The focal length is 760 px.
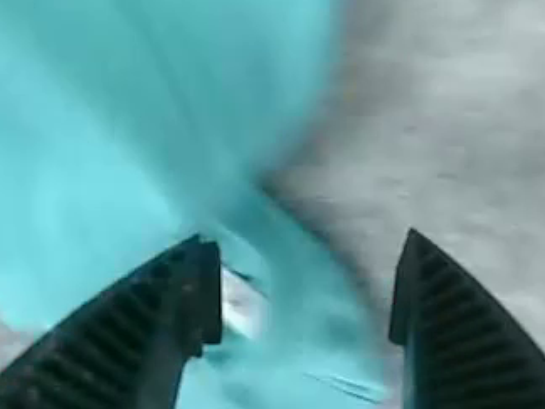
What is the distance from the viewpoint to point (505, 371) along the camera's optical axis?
9.9cm

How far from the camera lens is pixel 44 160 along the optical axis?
0.184m

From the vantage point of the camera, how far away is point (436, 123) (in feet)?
0.533

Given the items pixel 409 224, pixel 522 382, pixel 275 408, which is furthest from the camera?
pixel 275 408

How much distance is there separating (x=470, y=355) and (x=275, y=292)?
0.097 meters

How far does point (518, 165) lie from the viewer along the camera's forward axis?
0.166 m

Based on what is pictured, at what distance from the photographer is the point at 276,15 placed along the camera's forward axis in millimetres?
151

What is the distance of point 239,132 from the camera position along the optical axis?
0.563 feet

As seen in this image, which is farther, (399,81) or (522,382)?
(399,81)

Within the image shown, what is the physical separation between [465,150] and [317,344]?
0.071m

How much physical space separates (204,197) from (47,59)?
46 millimetres

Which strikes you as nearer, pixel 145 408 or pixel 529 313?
pixel 145 408

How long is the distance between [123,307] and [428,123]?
0.265ft

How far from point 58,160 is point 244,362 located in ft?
0.256

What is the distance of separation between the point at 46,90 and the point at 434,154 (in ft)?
0.287

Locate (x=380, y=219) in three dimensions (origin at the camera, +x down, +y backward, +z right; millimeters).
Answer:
(4, -183, 26)

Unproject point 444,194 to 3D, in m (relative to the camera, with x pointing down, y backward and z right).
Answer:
(-0.002, -0.175, 0.039)

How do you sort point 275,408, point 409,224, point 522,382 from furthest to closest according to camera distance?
point 275,408, point 409,224, point 522,382

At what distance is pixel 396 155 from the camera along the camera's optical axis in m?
0.170

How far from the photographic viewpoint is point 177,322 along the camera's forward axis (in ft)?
0.382

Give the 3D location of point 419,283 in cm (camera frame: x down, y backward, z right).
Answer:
(1.2, -11.8, 2.3)

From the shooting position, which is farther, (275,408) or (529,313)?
(275,408)

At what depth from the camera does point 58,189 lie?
0.619 feet
